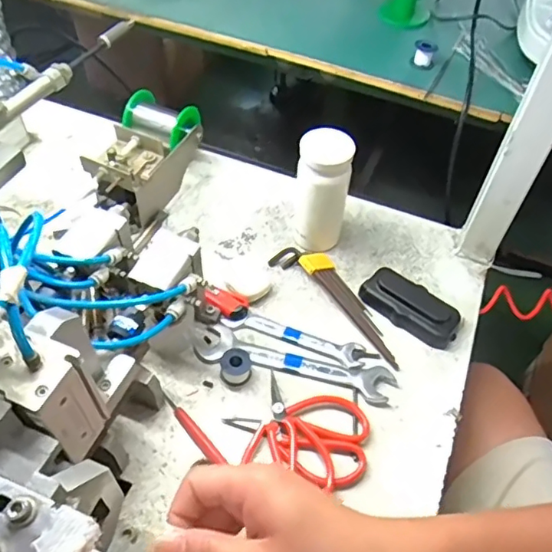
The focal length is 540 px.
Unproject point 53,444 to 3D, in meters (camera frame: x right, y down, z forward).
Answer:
(-0.130, 0.098, 0.319)

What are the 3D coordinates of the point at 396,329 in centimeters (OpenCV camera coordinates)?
(12.8, 5.6, 56.5)

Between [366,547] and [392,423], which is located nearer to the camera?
[366,547]

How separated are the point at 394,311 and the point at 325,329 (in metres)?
0.076

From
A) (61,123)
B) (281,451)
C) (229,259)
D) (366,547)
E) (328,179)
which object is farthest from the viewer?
(61,123)

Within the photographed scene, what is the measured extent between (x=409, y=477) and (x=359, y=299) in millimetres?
192

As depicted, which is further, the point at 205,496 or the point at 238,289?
the point at 238,289

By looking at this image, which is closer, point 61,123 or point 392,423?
point 392,423

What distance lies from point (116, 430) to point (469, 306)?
15.03 inches

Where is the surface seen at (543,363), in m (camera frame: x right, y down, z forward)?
(0.527, 0.172, 1.042)

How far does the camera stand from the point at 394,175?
1.453 m

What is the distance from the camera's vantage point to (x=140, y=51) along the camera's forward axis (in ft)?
5.393

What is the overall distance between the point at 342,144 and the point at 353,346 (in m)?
0.206

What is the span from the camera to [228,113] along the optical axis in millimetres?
1856

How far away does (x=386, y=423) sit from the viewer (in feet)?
1.649

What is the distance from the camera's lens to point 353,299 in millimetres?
584

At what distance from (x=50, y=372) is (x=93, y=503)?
7.9 cm

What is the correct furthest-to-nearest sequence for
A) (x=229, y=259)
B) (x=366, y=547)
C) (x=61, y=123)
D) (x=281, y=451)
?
1. (x=61, y=123)
2. (x=229, y=259)
3. (x=281, y=451)
4. (x=366, y=547)

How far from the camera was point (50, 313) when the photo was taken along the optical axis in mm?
347

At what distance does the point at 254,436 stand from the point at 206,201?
30.7cm

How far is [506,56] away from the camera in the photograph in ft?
2.140

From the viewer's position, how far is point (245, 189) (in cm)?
68.4

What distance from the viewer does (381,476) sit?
47.3 centimetres
